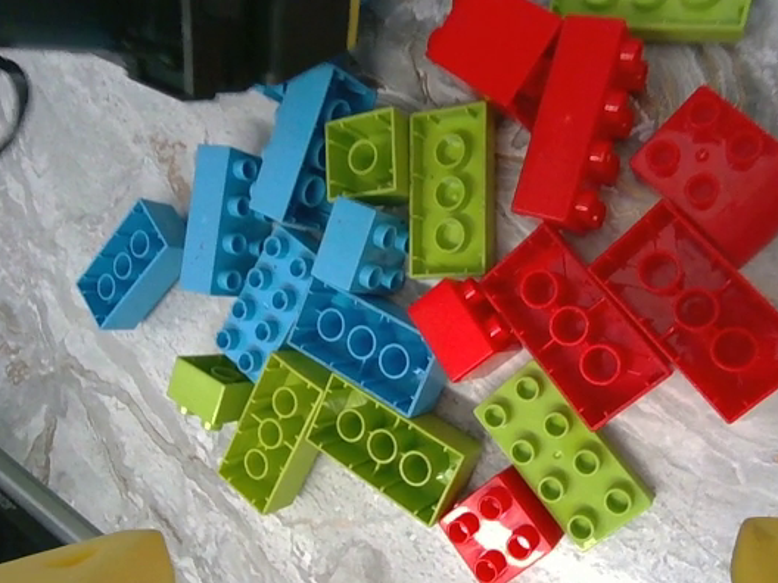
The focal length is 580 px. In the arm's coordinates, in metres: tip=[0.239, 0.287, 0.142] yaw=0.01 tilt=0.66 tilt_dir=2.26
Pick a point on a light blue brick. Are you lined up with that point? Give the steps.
Light blue brick: pixel (137, 267)
Where the gripper would land if lowered vertically: (598, 450)
Error right in the image ≈ -0.216 m
Error up in the image ≈ 0.081 m
Image right, in the arm's axes = (cos(yaw), sin(yaw)) = (cos(0.01), sin(0.01)) = (1.000, 0.010)
Image up, in the arm's axes = (-sin(yaw), cos(yaw)) = (-0.010, 1.000)
Move = error right × image right + error up × image up = -0.216 × (1.000, 0.010) + 0.081 × (-0.010, 1.000) = (-0.217, 0.079) m
Target = tip + move = (0.239, 0.287) + (-0.217, 0.079) = (0.022, 0.366) m
Distance to move = √((-0.217)² + 0.079²) = 0.231 m
Lined up (within 0.02 m)? 0.231 ≥ 0.02, so no
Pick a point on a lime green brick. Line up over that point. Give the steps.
Lime green brick: pixel (665, 9)
Where the gripper would land if lowered vertically: (598, 450)
Error right in the image ≈ 0.027 m
Error up in the image ≈ 0.147 m
Image right, in the arm's axes = (cos(yaw), sin(yaw)) = (cos(0.01), sin(0.01)) = (1.000, 0.010)
Image up, in the arm's axes = (-sin(yaw), cos(yaw)) = (-0.010, 1.000)
Move = error right × image right + error up × image up = 0.027 × (1.000, 0.010) + 0.147 × (-0.010, 1.000) = (0.026, 0.147) m
Target = tip + move = (0.239, 0.287) + (0.026, 0.147) = (0.265, 0.434) m
Distance to move = √(0.026² + 0.147²) = 0.149 m
Lined up before moving (within 0.02 m)? 0.149 ≥ 0.02, so no
